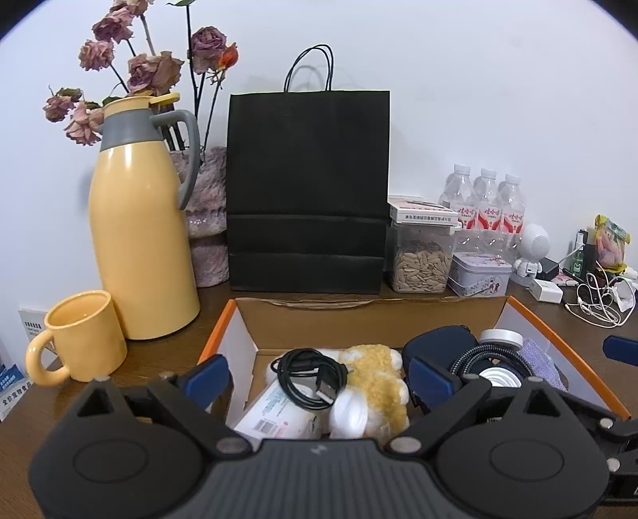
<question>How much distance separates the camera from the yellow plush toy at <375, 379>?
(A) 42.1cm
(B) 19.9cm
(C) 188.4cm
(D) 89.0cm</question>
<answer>(B)</answer>
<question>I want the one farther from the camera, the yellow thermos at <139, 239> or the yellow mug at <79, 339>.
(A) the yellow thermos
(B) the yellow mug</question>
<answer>(A)</answer>
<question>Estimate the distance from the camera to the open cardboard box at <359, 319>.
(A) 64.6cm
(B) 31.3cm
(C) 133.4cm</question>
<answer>(B)</answer>
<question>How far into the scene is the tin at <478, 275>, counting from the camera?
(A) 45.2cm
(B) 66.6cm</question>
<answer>(A)</answer>
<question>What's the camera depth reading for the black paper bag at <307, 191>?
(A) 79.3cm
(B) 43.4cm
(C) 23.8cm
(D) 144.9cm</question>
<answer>(B)</answer>
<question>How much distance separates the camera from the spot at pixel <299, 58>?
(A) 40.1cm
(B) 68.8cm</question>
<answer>(A)</answer>
